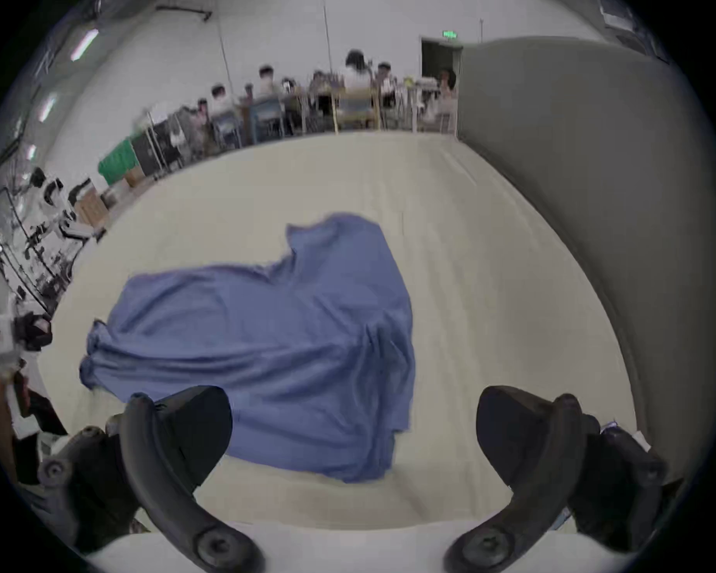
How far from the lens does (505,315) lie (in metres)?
0.274

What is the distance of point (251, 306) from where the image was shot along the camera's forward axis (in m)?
0.308

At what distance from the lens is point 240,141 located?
8.755 ft

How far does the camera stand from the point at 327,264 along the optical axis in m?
0.354

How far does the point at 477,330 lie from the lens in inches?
10.44

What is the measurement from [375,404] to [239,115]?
3798mm

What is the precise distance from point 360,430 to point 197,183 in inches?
42.52

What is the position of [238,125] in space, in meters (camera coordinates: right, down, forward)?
(-1.772, -2.410, 2.398)

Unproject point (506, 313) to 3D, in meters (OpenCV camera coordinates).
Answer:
(0.218, 0.040, 0.276)

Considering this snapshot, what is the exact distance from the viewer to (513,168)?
0.510 metres

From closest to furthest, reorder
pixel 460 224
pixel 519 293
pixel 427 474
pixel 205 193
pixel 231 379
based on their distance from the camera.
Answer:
1. pixel 427 474
2. pixel 231 379
3. pixel 519 293
4. pixel 460 224
5. pixel 205 193

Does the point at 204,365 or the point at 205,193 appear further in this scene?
the point at 205,193

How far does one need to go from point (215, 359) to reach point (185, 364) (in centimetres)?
5.7

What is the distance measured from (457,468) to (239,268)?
435 mm

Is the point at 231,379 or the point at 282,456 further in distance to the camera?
the point at 231,379

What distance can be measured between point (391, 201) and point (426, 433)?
440mm

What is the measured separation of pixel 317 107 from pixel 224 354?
4122 mm

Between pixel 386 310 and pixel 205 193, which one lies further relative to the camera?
pixel 205 193

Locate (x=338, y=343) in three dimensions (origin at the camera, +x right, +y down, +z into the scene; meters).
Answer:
(-0.023, 0.070, 0.265)

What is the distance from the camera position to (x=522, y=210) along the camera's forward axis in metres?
0.445

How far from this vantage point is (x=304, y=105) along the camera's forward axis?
2.469 meters

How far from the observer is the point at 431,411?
0.687 ft

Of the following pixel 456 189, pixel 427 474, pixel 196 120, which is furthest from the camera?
pixel 196 120
